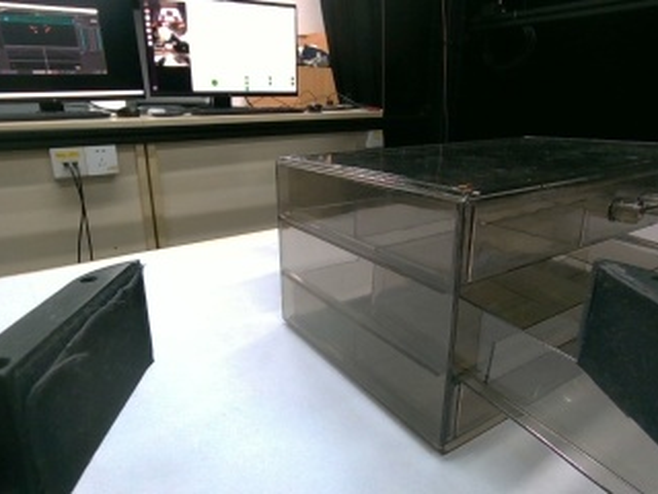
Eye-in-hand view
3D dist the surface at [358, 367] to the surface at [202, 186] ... 0.871 metres
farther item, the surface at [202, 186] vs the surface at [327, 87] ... The surface at [327, 87]
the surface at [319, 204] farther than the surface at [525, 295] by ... 0.037 metres
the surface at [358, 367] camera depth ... 0.222 metres
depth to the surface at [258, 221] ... 1.115 metres
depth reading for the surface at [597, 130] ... 0.855 metres
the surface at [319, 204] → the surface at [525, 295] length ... 0.101 metres
